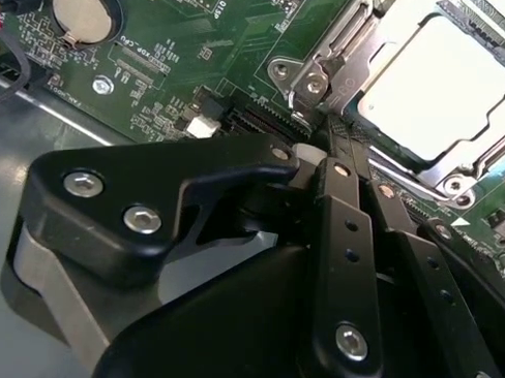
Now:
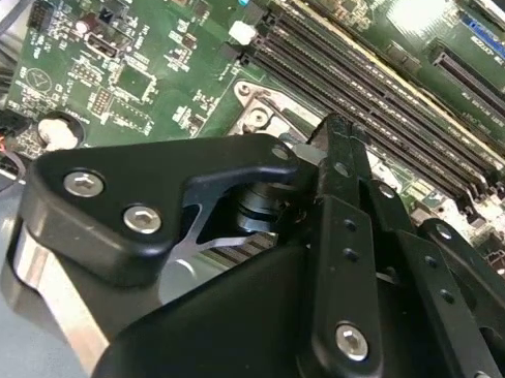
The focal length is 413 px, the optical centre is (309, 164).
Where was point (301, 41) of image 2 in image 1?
out of view
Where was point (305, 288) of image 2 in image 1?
on the gripper
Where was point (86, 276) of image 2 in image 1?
on the gripper
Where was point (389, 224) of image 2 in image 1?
on the gripper
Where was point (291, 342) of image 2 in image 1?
on the gripper
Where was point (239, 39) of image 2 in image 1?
out of view
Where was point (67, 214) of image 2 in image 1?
on the gripper
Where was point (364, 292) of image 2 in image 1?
on the gripper
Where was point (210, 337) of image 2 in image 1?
on the gripper
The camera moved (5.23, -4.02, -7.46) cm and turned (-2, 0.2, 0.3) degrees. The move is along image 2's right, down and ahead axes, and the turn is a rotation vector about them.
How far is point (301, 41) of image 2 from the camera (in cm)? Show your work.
In image 1: out of view, so can't triangulate
Depth by eye ≈ 17.8 cm
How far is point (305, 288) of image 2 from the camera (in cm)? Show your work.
In image 1: it moves with the camera, so can't triangulate
Depth by eye ≈ 7.5 cm
